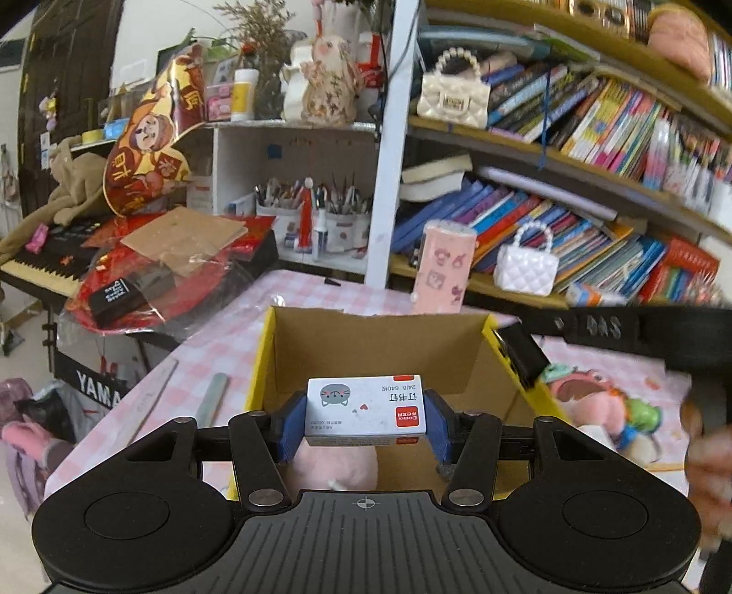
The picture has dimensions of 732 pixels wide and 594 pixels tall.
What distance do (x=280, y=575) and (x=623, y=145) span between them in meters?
0.797

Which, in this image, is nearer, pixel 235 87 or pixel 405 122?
pixel 405 122

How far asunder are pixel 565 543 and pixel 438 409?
3.02 inches

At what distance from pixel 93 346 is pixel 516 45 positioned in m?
1.418

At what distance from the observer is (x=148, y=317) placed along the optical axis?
434 millimetres

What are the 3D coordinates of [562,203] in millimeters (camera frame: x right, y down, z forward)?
(394, -225, 584)

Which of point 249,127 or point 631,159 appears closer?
point 631,159

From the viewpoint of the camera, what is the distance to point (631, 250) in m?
0.581

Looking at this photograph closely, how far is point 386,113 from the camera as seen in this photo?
1.661 ft

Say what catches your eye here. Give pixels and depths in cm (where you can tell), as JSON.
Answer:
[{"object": "open cardboard box", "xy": [462, 338], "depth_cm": 36.5}, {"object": "cluttered keyboard", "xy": [41, 270]}, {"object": "small white staple box", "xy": [366, 409], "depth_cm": 13.4}]

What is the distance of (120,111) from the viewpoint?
2.572ft

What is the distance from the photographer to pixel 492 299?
69.0cm

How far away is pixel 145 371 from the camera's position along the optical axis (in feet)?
3.410

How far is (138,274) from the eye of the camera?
0.475 metres

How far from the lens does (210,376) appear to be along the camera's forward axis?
38.4 cm

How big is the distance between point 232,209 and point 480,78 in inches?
24.31

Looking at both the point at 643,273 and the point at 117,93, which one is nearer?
the point at 643,273

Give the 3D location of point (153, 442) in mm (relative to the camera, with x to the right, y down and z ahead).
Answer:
(-59, 35, 75)
